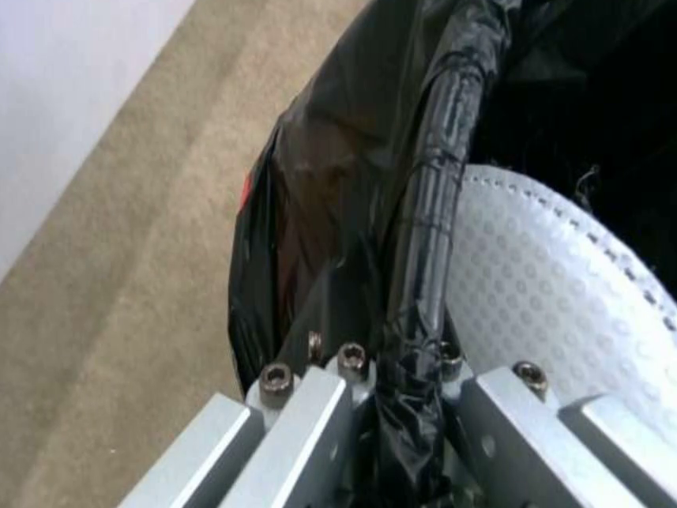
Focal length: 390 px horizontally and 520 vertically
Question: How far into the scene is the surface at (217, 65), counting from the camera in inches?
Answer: Around 27.8 in.

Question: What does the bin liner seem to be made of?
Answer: It seems to be made of thin, shiny plastic.

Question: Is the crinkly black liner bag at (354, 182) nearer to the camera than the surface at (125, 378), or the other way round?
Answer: Going with the crinkly black liner bag at (354, 182).

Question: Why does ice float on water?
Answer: Ice floats because it is less dense than liquid water.

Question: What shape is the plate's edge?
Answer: Curved, like part of a circle.

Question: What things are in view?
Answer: A bin with a black liner, a white disposable plate, metal gripper parts with bolts, a tan carpet and a pale wall are in view.

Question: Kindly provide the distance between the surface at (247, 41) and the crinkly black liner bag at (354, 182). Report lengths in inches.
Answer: Just about 29.1 in.

